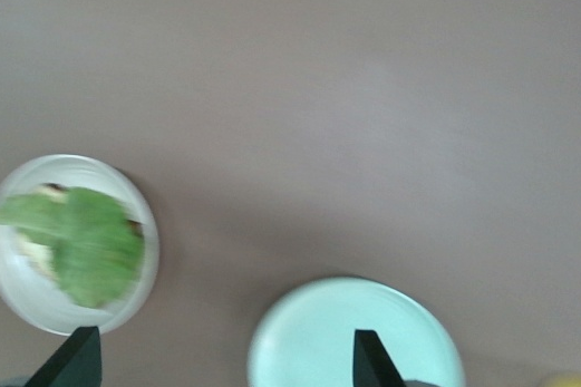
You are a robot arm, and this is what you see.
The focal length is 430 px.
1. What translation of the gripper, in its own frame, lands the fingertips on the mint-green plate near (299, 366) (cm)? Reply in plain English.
5.5 centimetres right, 16.1 centimetres down and 26.3 centimetres forward in the hand's frame.
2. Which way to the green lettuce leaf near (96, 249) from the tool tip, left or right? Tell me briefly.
Easy: left.
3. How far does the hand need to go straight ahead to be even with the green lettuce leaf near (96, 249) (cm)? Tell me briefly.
29.5 centimetres from the fingertips.
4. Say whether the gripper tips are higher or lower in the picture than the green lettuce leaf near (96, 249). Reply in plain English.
In the picture, the gripper tips appear lower than the green lettuce leaf near (96, 249).
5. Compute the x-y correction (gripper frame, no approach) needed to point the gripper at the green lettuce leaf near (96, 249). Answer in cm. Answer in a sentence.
In the gripper's own frame, pointing the fingers straight at the green lettuce leaf near (96, 249) calls for a shift of 16.0 centimetres left and 4.5 centimetres down.
